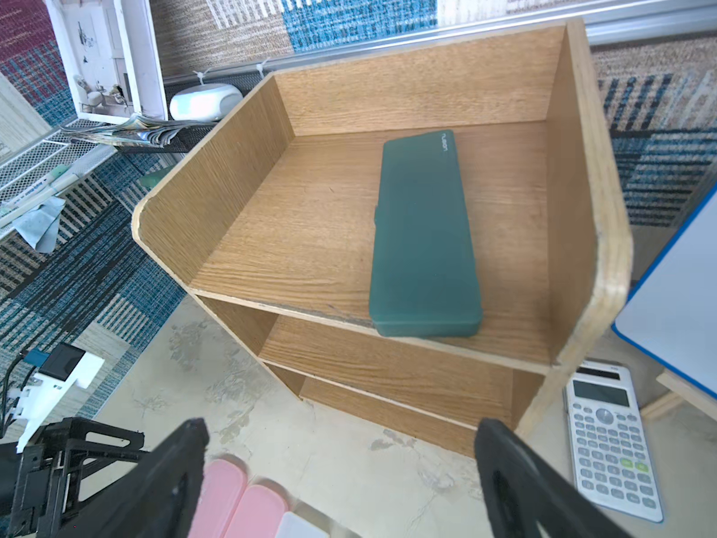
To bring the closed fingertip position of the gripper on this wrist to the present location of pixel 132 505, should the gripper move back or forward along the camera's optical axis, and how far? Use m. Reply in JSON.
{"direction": "back", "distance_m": 0.033}

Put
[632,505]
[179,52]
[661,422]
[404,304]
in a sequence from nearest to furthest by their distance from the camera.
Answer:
1. [404,304]
2. [632,505]
3. [661,422]
4. [179,52]

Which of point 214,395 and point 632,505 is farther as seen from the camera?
point 214,395

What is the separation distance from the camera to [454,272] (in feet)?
0.666

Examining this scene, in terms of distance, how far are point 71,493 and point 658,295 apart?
0.637m

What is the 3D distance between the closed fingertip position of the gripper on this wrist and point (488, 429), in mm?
45

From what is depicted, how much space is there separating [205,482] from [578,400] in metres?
0.569

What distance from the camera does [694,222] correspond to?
33.4 cm

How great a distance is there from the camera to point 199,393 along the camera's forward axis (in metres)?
0.586

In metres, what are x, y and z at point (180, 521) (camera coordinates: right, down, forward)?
(-0.049, 0.065, 0.080)

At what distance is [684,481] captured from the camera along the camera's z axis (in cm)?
38.2

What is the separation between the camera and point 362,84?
34.8 centimetres

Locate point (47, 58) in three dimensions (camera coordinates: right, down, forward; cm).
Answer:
(-56.1, -35.4, 50.9)

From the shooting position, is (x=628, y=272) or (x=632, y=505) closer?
(x=628, y=272)

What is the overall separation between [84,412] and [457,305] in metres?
0.840

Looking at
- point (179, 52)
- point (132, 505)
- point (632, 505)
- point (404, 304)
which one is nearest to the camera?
point (132, 505)

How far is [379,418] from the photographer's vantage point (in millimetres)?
477

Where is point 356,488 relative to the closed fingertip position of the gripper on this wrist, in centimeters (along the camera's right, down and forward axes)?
(0.1, 24.7, 34.5)

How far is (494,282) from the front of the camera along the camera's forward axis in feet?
0.721

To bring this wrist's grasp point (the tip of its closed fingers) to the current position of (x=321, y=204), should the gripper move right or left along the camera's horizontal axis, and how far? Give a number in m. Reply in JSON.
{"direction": "left", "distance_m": 0.034}

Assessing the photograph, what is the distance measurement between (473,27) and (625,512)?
0.553 meters

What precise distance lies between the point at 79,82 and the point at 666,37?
0.764 meters

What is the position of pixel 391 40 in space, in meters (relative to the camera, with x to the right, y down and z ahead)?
(0.043, -0.277, 0.395)

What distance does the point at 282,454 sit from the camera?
488 millimetres

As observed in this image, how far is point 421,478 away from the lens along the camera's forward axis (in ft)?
1.422

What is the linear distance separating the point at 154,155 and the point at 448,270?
0.735 m

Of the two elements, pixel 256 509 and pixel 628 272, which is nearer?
pixel 628 272
